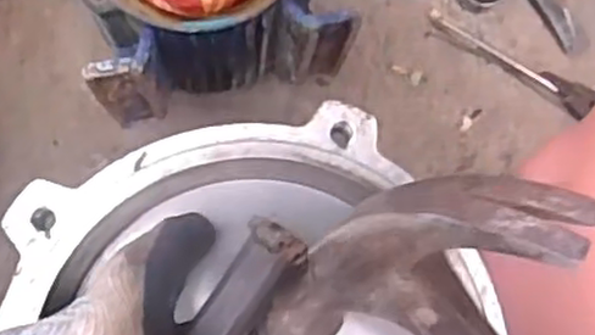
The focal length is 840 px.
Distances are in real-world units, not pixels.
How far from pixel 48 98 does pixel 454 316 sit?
62.0cm

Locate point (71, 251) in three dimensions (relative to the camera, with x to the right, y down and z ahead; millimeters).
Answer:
(-85, 32, 320)

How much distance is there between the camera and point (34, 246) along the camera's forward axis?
0.32 meters

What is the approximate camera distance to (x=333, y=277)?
277 millimetres

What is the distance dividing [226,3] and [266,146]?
0.29 m

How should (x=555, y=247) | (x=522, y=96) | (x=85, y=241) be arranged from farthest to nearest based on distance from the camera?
1. (x=522, y=96)
2. (x=85, y=241)
3. (x=555, y=247)

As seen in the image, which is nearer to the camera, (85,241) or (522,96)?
(85,241)

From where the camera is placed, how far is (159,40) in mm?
599

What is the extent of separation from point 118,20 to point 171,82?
16.3 cm

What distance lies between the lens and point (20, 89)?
0.80m

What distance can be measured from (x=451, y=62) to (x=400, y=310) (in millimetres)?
594

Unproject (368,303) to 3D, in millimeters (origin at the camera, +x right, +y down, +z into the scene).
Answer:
(24, 46, 275)

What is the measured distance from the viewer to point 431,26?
0.83 metres

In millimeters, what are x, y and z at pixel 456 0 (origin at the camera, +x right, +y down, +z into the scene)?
(159, -165, 840)

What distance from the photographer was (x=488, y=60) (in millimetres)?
840

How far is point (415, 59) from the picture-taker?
2.731 feet

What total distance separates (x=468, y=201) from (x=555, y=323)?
0.17 meters

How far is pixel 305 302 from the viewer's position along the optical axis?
29.4 centimetres

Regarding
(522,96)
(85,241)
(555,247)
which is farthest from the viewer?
(522,96)

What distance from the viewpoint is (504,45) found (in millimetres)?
850

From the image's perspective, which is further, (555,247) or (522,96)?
(522,96)
